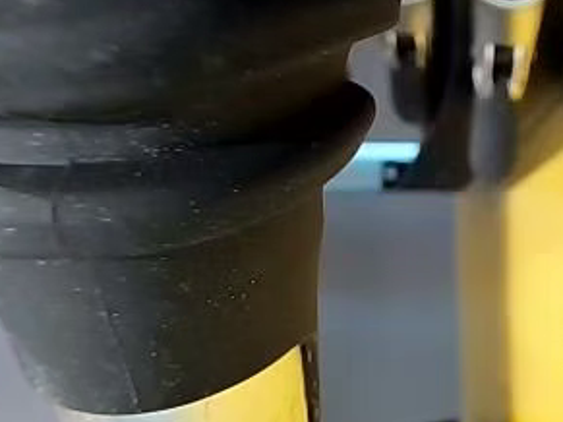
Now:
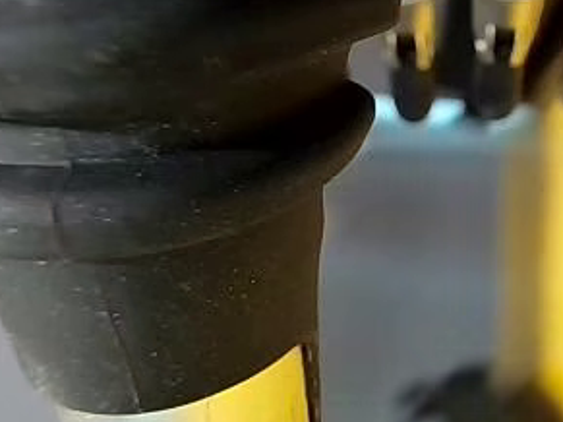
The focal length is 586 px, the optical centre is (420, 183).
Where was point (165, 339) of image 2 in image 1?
on the gripper
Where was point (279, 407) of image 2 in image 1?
on the gripper
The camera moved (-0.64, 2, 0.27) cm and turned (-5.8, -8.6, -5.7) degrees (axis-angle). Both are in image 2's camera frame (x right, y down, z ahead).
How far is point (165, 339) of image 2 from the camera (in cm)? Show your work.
Match in image 1: it moves with the camera, so can't triangulate
Estimated depth ~ 7.3 cm
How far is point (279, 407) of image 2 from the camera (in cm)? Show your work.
Match in image 1: it moves with the camera, so can't triangulate
Estimated depth ~ 8.9 cm
